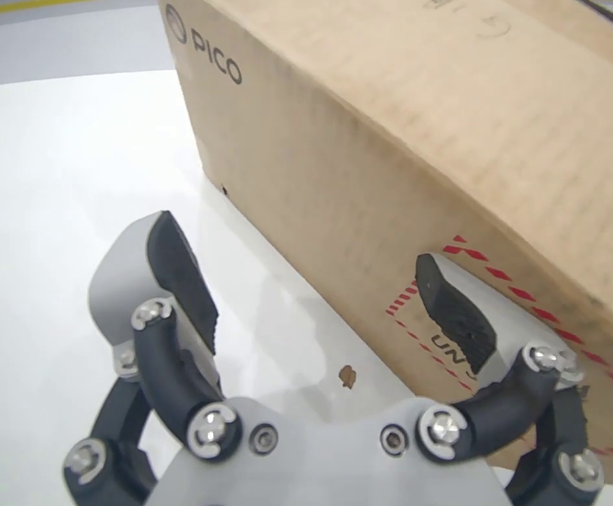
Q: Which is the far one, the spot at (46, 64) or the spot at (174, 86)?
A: spot at (46, 64)
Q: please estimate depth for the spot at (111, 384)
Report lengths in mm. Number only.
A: 204
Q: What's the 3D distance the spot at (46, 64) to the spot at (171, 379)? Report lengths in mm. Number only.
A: 1718
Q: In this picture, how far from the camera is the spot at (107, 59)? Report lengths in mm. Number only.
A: 1246
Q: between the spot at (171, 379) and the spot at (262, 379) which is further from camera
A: spot at (262, 379)
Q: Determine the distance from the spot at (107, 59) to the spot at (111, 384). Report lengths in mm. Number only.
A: 1548
